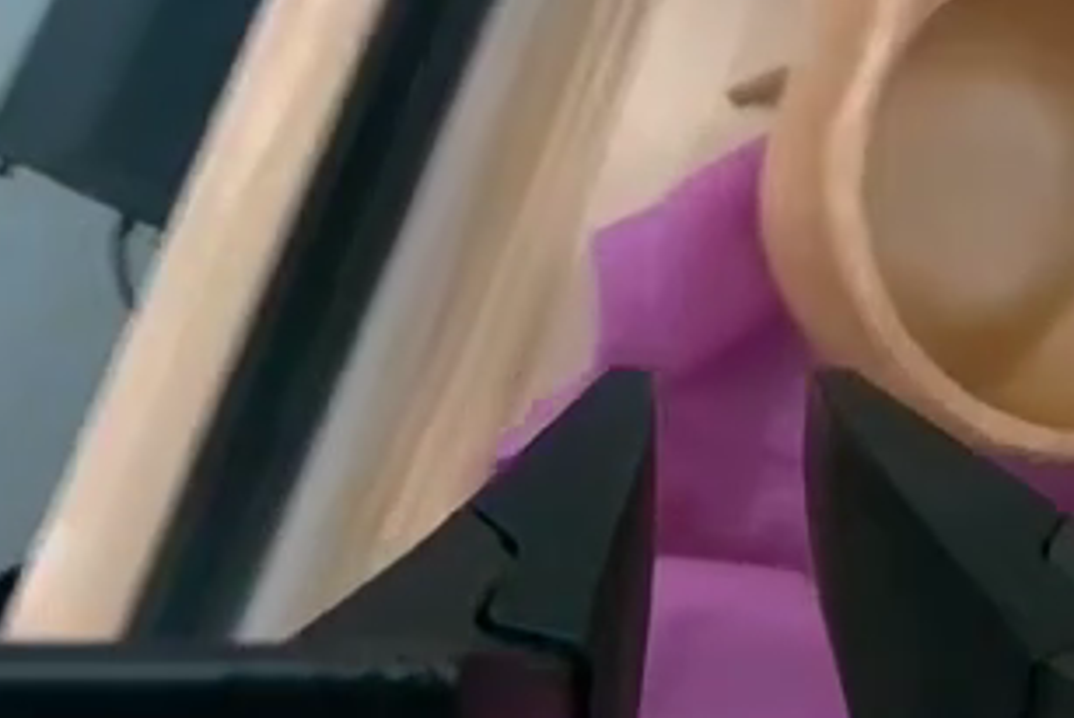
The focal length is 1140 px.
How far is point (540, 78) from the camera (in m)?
0.249
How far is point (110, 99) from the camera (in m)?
0.605
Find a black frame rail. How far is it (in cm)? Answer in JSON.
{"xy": [393, 113], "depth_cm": 23.0}
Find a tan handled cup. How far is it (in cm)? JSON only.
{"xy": [1037, 201], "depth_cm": 23.8}
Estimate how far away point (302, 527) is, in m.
0.245
